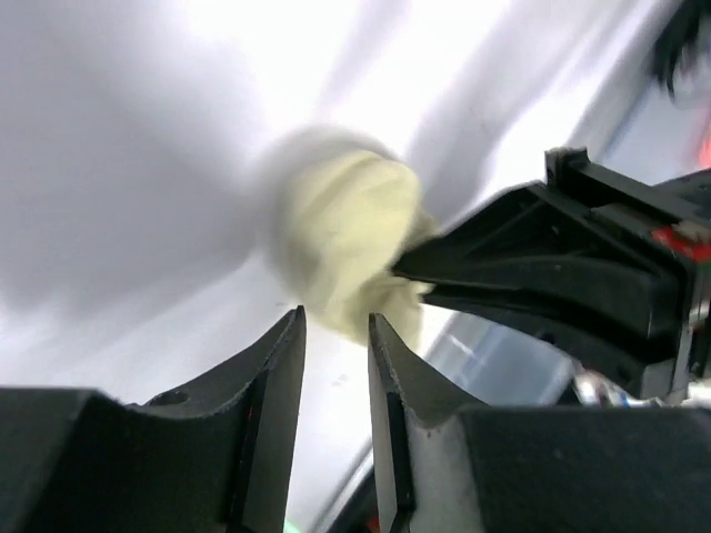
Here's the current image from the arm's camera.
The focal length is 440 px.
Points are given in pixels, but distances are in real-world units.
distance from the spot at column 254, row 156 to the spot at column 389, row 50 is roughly 70 millimetres
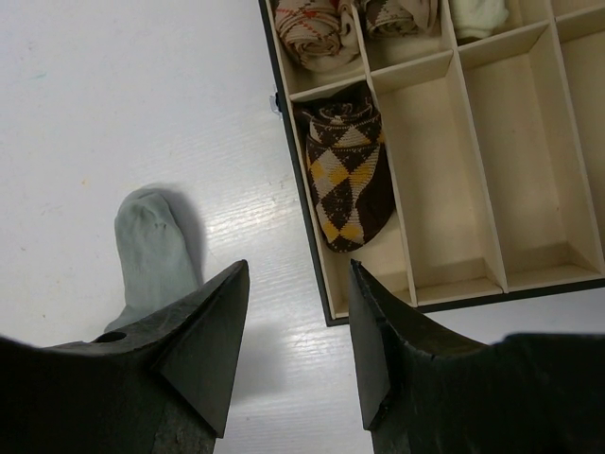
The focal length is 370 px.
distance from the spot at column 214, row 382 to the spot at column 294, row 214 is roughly 228 millimetres
